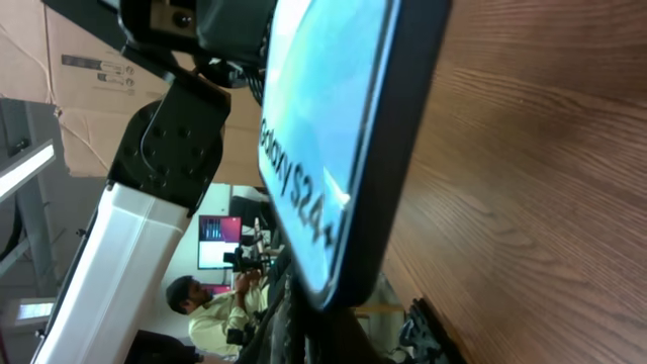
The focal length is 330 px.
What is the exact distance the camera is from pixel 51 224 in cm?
342.5

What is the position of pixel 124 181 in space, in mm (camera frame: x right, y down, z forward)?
(-125, 1, 208)

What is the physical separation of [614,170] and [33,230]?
4339mm

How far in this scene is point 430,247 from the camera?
21.60 inches

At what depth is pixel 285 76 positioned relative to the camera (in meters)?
0.084

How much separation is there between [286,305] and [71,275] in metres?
0.237

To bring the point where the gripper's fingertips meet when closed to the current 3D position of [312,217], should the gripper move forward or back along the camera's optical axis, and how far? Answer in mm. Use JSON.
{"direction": "back", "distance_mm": 35}

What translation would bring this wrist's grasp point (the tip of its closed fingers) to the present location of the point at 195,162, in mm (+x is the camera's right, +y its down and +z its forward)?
(-80, -47, 116)

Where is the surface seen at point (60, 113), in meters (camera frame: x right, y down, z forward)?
(-0.528, -0.136, 0.659)

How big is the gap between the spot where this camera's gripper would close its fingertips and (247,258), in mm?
3355

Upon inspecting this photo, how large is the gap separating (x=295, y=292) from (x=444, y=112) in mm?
520

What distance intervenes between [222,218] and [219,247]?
34.4 centimetres

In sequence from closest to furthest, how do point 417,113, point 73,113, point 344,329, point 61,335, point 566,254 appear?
point 417,113, point 344,329, point 61,335, point 566,254, point 73,113

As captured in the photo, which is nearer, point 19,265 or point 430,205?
point 430,205

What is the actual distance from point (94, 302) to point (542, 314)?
0.420 m

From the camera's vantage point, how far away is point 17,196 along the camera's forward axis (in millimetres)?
3020

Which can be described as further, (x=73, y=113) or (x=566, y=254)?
(x=73, y=113)

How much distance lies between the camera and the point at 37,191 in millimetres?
3198

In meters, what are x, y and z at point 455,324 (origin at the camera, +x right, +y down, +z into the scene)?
(0.197, 0.210, 0.477)

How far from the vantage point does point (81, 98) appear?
659 millimetres

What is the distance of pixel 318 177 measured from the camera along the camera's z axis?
0.058 metres

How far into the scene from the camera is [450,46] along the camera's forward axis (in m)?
0.533

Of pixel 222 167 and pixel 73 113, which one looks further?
pixel 222 167

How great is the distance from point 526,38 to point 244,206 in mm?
4157

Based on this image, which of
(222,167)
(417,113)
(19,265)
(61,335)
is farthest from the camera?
(19,265)

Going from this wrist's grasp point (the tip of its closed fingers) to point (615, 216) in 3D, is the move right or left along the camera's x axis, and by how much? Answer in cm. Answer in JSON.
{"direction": "right", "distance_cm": 26.4}

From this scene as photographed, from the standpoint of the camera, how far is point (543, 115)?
36.5cm
